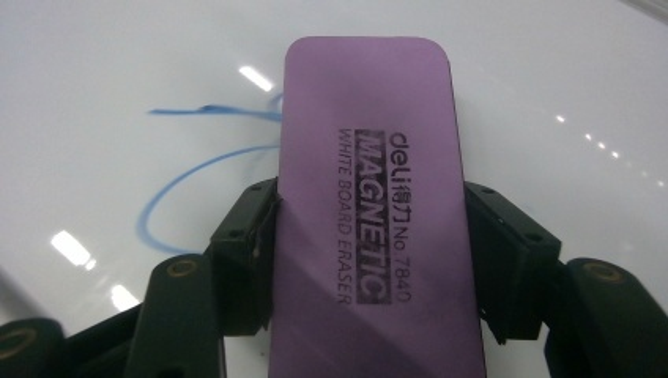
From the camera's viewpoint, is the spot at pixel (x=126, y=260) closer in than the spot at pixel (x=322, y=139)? No
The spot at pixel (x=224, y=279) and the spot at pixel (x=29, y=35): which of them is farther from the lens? spot at pixel (x=29, y=35)
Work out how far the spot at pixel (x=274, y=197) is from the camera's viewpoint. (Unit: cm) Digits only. 8.2
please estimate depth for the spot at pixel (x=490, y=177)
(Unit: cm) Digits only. 12.7
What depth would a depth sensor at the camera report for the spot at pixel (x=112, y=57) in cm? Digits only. 13.7
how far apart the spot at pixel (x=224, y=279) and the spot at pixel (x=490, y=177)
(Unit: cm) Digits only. 10.2
